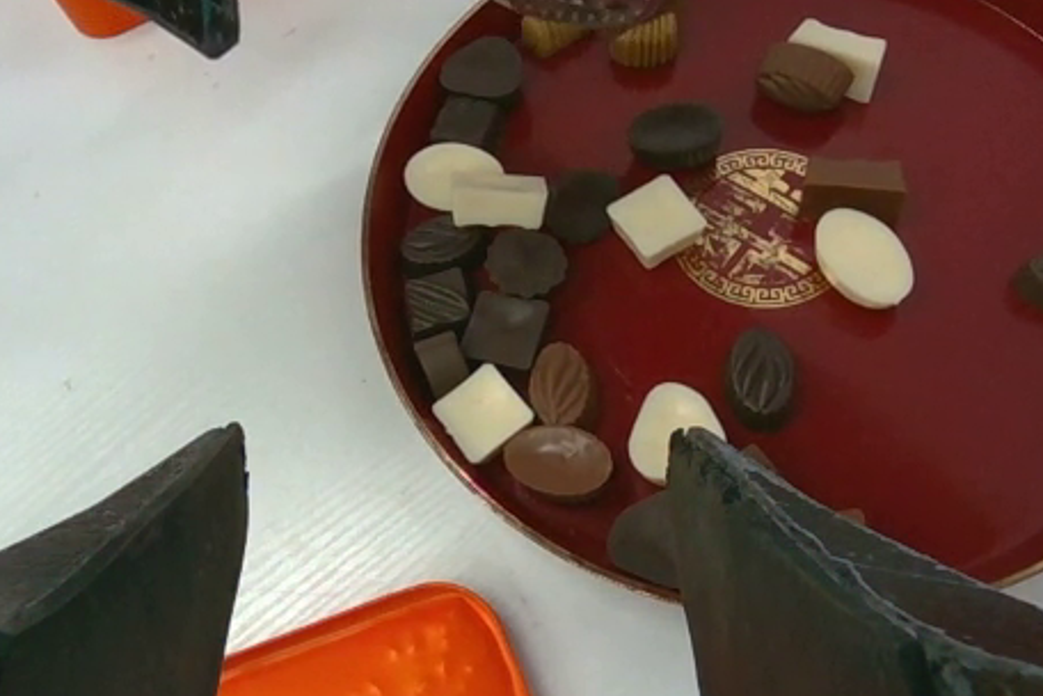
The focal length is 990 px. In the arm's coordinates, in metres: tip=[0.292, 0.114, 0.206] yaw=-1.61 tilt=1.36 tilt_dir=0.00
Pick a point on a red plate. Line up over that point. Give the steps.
Red plate: at (991, 424)
Going straight down, the gripper lands at: (558, 655)
Error right in the picture ≈ 0.147 m
Error up in the picture ≈ 0.069 m
Picture right, in the arm's axes = (cos(yaw), sin(yaw)) = (cos(-1.61), sin(-1.61)) = (-0.039, -0.999)
Picture up, in the arm's axes = (-sin(yaw), cos(yaw)) = (0.999, -0.039)
Move = error right × picture right + error up × picture up = 0.147 × (-0.039, -0.999) + 0.069 × (0.999, -0.039) = (0.063, -0.150) m
Target = tip + move = (0.292, 0.114) + (0.063, -0.150) = (0.355, -0.036) m
Length of the move = √(0.063² + (-0.150)²) = 0.163 m
Already lined up (within 0.02 m)? 0.163 ≥ 0.02, so no
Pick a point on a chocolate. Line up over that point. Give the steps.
Chocolate: at (527, 264)
Going straight down, the gripper lands at: (558, 655)
Error right in the picture ≈ -0.004 m
Error up in the picture ≈ 0.136 m
Picture right, in the arm's axes = (cos(yaw), sin(yaw)) = (cos(-1.61), sin(-1.61)) = (-0.039, -0.999)
Picture up, in the arm's axes = (-sin(yaw), cos(yaw)) = (0.999, -0.039)
Move = error right × picture right + error up × picture up = -0.004 × (-0.039, -0.999) + 0.136 × (0.999, -0.039) = (0.136, -0.001) m
Target = tip + move = (0.292, 0.114) + (0.136, -0.001) = (0.428, 0.113) m
Length of the move = √(0.136² + (-0.001)²) = 0.136 m
Already lined up (within 0.02 m)? 0.136 ≥ 0.02, so no
